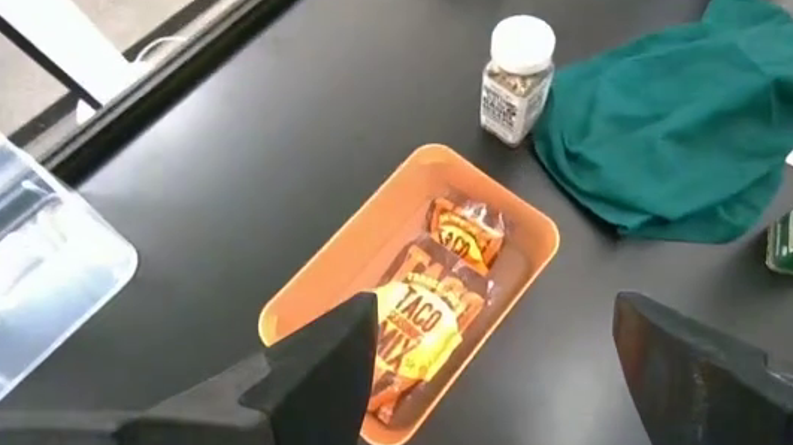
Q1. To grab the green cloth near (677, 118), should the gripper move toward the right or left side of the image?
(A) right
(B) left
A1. A

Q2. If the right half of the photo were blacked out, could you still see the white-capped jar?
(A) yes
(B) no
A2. B

